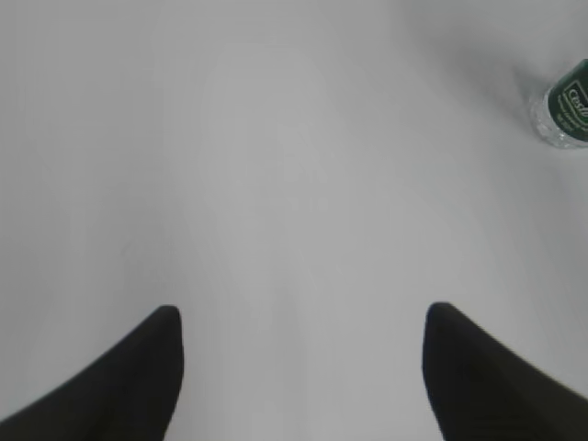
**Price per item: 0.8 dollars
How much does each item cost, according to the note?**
0.8 dollars

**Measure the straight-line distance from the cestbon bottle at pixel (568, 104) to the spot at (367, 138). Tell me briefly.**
Just about 15.4 centimetres.

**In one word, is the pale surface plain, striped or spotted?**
Plain

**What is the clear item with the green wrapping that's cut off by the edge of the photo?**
It looks like the end of a clear plastic bottle with a green label.

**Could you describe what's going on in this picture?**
The camera looks at a mostly bare, pale grey surface, with two dark, blurry gripper fingers poking in from the bottom corners. Part of a clear object with a green label shows at the upper right edge.

